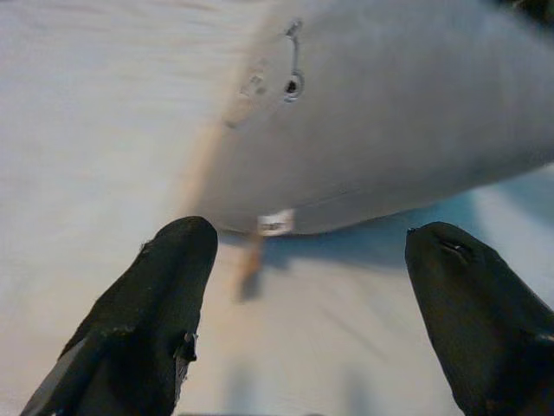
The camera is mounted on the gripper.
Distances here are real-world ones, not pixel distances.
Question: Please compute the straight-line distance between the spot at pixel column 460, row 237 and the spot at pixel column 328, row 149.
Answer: 0.131 metres

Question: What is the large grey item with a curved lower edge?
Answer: A piece of fabric, possibly a garment

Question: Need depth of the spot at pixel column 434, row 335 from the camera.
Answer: 0.084 metres

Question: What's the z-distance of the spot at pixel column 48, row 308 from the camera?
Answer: 0.258 metres

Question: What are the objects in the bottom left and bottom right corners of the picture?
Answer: Black gripper fingers

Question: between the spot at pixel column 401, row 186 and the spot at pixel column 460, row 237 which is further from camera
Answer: the spot at pixel column 401, row 186

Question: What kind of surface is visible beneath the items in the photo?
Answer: A plain, whitish surface

